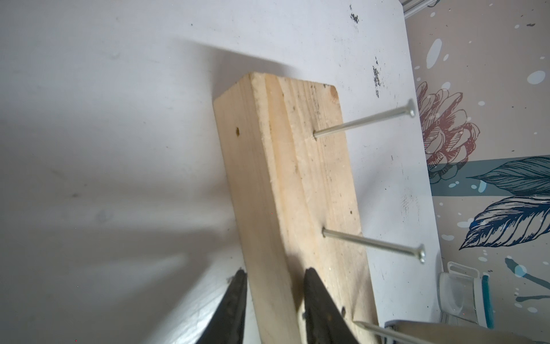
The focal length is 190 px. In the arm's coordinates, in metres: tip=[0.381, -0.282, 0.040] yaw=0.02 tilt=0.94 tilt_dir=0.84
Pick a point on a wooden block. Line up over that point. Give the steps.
Wooden block: pixel (289, 171)
Spot straight below the gripper: (274, 277)
Gap right in the picture ≈ -0.002 m
Gap up in the picture ≈ 0.049 m
Picture right, in the arm's axes = (cos(yaw), sin(yaw)) = (cos(0.02), sin(0.02)) = (1.000, 0.020)
Picture up, in the arm's axes = (-sin(yaw), cos(yaw)) = (-0.020, 1.000)
Move = gap right × picture right + gap up × picture up = -0.002 × (1.000, 0.020) + 0.049 × (-0.020, 1.000) = (-0.003, 0.049) m
New position = tip + move = (0.381, -0.282) + (-0.003, 0.049) = (0.378, -0.233) m
Distance to move = √((-0.003)² + 0.049²) = 0.049 m
Lined up already (within 0.02 m)? 0.049 ≥ 0.02, so no
